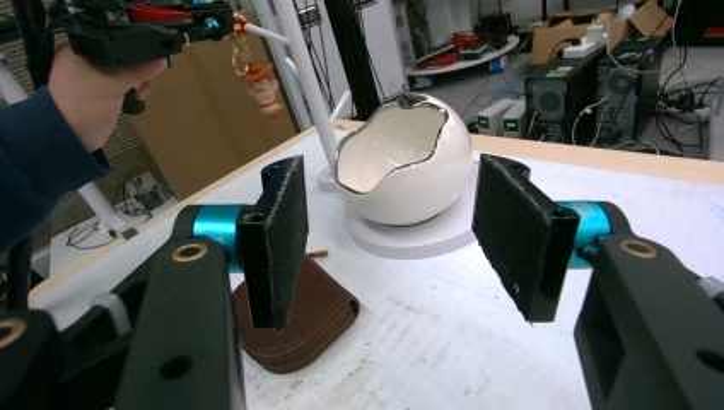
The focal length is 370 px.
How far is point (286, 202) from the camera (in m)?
0.095
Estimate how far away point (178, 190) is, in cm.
190.9
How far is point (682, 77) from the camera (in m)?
1.747
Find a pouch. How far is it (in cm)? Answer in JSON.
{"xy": [325, 306], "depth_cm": 28.5}
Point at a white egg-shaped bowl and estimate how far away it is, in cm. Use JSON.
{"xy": [419, 128], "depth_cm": 37.9}
